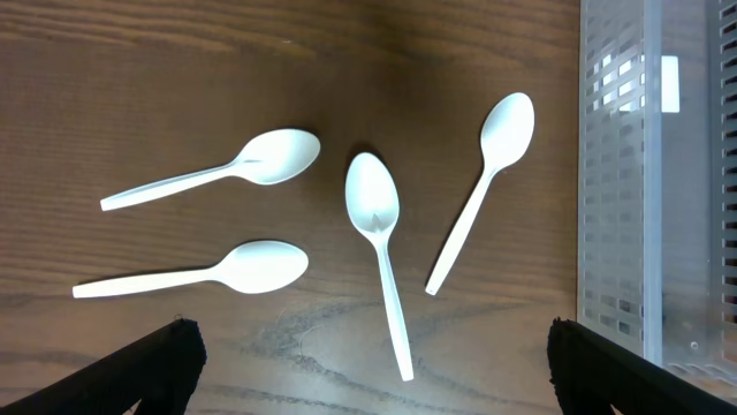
Question: How far back from the lens is point [673, 339] in m? Reply in plain English.
Answer: 0.282 meters.

Question: How far back from the lens is point [329, 170] in m? Reply in plain English.
Answer: 0.281 meters.

Question: How far back from the lens is point [286, 165] in m? Reply in plain English.
Answer: 0.270 meters.

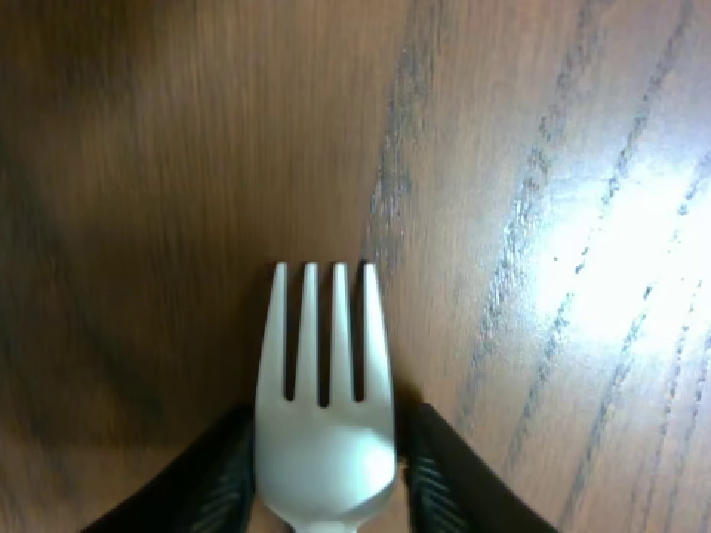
Question: How far back from the lens is point [498, 381] in m? Reply in plain English.
Answer: 0.093 meters.

Question: How far back from the lens is point [590, 166] in m? Reply in plain English.
Answer: 0.080 meters.

Question: How far back from the lens is point [421, 39] in m? Reply in plain English.
Answer: 0.073 meters.

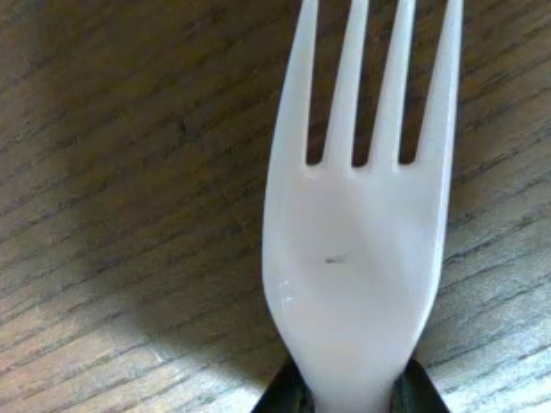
Question: How far back from the lens is point [0, 346] in m? Reply in plain English.
Answer: 0.102 meters.

Question: How far back from the lens is point [457, 155] in m? Reply in plain English.
Answer: 0.079 meters.

Question: How far back from the lens is point [509, 360] in m? Reply in plain English.
Answer: 0.091 meters.

